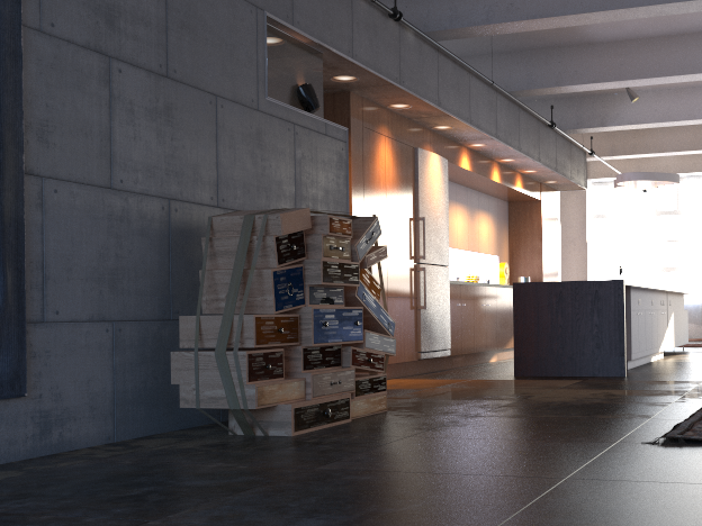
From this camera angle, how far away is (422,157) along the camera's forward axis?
35.4 feet

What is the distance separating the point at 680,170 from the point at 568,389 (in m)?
13.2

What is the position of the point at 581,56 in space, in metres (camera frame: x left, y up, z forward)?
(-2.85, 2.56, 12.24)

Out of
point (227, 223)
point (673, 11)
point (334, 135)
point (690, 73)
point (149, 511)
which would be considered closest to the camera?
point (149, 511)

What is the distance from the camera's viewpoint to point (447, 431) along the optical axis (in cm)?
541

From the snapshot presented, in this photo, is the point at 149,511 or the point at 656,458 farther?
the point at 656,458

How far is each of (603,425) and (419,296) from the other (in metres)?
5.23

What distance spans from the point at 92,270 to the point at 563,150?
10.9m

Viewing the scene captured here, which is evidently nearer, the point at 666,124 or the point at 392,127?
the point at 392,127

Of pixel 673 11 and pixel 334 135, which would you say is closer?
pixel 334 135

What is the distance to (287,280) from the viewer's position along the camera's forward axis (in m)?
5.67

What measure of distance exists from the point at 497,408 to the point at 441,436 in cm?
155

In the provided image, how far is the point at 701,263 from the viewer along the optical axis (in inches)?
876

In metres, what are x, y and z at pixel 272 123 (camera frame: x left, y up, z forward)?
(0.53, 0.96, 6.98)

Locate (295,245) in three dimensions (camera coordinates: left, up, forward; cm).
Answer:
(31, 10, 577)

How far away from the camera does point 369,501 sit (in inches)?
134

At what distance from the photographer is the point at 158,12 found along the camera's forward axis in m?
5.84

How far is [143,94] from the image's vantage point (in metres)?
5.69

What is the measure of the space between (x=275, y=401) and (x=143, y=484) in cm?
152

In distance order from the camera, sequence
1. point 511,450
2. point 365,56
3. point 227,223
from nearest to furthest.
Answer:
point 511,450
point 227,223
point 365,56

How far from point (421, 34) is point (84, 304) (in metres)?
5.19

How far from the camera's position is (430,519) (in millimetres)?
3062

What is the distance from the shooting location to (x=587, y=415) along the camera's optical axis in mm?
6034
